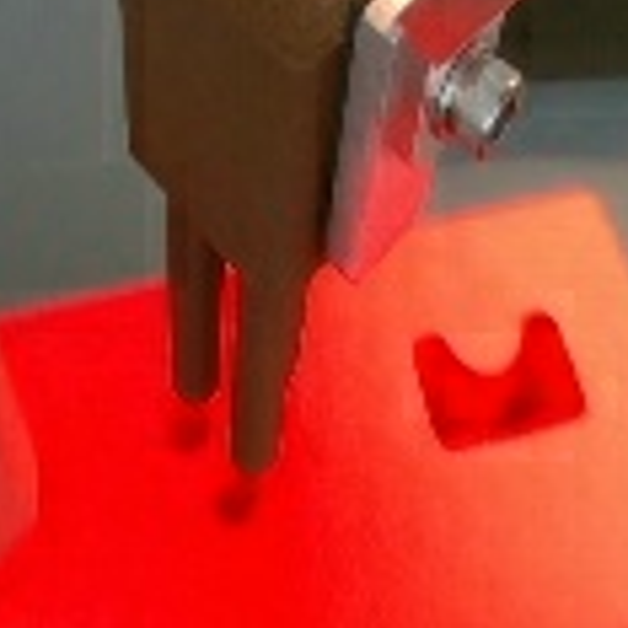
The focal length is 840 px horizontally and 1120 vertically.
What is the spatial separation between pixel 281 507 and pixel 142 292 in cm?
6.6

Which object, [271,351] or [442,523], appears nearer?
[271,351]

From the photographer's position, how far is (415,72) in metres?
0.10

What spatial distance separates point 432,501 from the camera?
0.22 m

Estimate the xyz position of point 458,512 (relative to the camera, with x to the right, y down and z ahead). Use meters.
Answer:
(0.036, 0.038, 0.218)

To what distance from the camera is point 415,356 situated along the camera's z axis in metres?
0.24

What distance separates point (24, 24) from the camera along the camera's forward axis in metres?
0.37

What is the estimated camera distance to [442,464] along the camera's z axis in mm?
225

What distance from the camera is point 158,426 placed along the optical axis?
0.745 feet

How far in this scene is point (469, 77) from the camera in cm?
10.4

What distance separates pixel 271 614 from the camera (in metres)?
0.20

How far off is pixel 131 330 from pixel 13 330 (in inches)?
1.38

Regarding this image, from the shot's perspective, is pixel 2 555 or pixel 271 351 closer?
pixel 271 351

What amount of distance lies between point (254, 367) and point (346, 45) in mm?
60

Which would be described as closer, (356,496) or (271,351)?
(271,351)

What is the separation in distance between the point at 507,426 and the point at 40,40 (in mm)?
241

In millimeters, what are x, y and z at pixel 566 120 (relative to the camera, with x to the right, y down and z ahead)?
(101, -59, 351)

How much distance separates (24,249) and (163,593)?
0.486 feet

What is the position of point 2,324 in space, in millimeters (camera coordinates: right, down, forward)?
(-91, 2, 239)

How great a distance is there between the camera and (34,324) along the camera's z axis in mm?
239

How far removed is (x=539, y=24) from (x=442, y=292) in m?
0.13
